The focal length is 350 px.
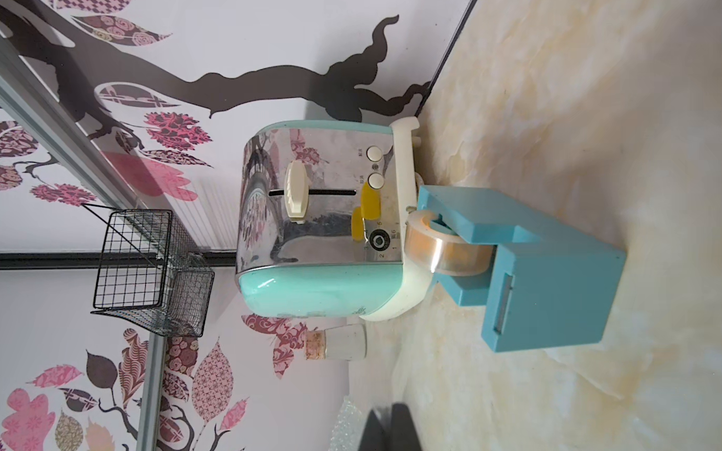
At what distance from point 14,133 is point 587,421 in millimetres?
674

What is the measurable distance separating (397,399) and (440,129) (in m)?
0.332

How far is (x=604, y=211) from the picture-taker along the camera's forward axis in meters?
0.156

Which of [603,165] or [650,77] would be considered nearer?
[650,77]

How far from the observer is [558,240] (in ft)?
0.506

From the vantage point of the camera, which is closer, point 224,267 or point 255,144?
point 255,144

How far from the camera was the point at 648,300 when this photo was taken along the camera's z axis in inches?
5.29

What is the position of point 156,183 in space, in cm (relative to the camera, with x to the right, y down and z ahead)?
(-34.3, -6.6, 63.4)

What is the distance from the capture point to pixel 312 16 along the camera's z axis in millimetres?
364

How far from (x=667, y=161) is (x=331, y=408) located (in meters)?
0.913

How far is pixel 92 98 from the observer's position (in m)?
0.451

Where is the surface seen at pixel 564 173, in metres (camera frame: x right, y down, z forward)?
(0.111, -0.026, 0.181)

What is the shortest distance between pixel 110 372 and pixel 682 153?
1.032 m

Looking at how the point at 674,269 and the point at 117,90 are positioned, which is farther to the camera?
the point at 117,90

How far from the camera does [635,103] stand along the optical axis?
0.141m

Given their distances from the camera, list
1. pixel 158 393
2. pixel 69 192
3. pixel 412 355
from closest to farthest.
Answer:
1. pixel 412 355
2. pixel 69 192
3. pixel 158 393

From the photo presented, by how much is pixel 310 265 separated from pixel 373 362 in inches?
14.64

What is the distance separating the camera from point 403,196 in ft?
1.124

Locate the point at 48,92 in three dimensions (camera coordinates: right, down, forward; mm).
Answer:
(-326, -130, 402)

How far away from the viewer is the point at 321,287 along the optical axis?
32.1cm

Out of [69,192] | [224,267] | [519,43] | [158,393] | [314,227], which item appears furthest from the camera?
[224,267]

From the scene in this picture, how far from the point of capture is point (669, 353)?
4.92 inches

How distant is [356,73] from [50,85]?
344mm
